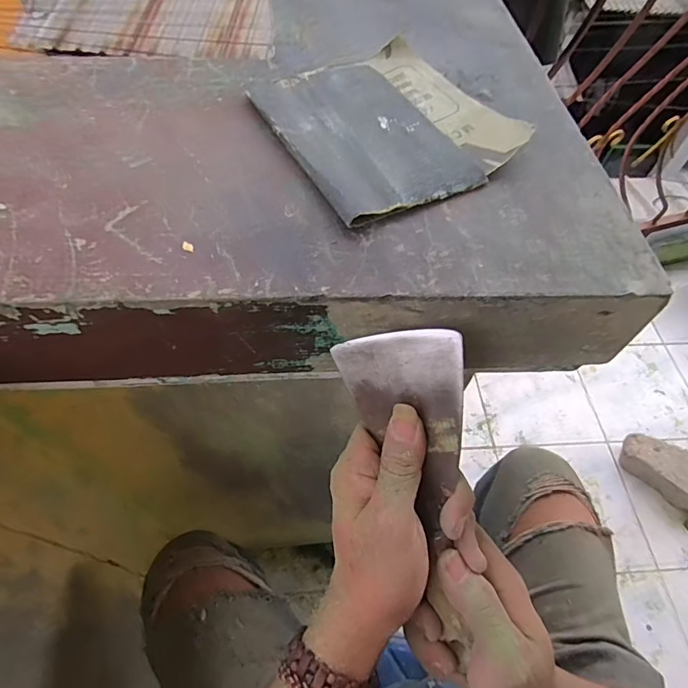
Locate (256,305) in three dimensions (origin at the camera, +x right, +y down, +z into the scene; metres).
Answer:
(-0.041, -0.018, 0.216)

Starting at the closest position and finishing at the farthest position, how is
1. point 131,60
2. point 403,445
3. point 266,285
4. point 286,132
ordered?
point 266,285 → point 403,445 → point 286,132 → point 131,60

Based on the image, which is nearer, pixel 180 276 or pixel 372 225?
pixel 180 276

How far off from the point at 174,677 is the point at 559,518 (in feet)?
1.41

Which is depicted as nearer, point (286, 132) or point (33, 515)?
point (286, 132)

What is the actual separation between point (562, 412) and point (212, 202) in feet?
3.87

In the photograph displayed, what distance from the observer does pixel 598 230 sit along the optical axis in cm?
24.6

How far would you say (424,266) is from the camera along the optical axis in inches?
8.89

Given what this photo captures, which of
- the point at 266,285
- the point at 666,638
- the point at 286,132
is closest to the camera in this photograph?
the point at 266,285

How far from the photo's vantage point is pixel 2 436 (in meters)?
0.41

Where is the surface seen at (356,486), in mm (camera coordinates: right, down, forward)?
(7, 74, 239)

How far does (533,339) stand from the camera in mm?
256

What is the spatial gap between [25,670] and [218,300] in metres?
0.46

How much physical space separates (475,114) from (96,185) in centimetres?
22.7

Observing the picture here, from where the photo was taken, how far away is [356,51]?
0.34 m

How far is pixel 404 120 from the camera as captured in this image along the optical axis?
0.938 feet

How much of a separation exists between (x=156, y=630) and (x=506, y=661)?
389 millimetres

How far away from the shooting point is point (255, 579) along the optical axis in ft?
1.67

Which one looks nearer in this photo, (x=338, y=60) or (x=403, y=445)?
(x=403, y=445)

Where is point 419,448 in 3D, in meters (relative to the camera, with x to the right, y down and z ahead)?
(0.039, 0.055, 0.238)

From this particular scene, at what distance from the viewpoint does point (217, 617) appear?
457 millimetres

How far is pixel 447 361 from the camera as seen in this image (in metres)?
0.23

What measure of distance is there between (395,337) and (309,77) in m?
0.20
